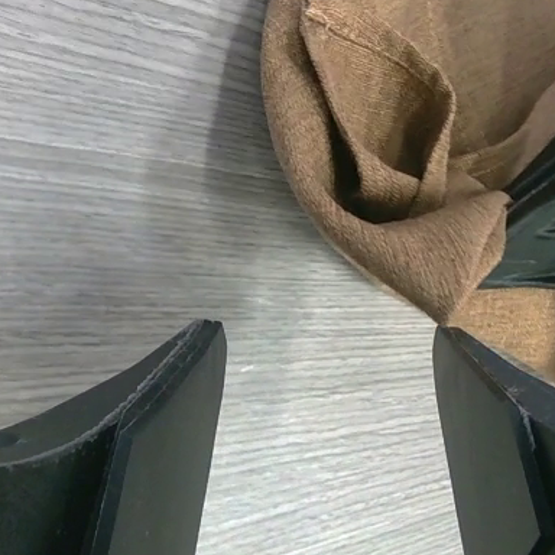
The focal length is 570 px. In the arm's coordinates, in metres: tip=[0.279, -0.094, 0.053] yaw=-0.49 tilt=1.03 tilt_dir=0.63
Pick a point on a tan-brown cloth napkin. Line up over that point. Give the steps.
Tan-brown cloth napkin: pixel (444, 18)
Where the gripper would land: (254, 325)
Gap right in the picture ≈ 0.082 m
Gap up in the picture ≈ 0.118 m
Picture right, in the arm's axes = (cos(yaw), sin(yaw)) = (cos(-0.49), sin(-0.49)) = (0.882, -0.471)
Picture up, in the arm's axes = (-sin(yaw), cos(yaw)) = (0.471, 0.882)
Move = gap right * picture right + gap up * picture up = 0.082 * (0.882, -0.471) + 0.118 * (0.471, 0.882) = (0.128, 0.065) m
New position = tip + move = (0.279, -0.094) + (0.128, 0.065) = (0.407, -0.029) m
Distance to move = sqrt(0.128^2 + 0.065^2) = 0.144 m
Lined up to begin with (within 0.02 m)? 0.144 >= 0.02, so no
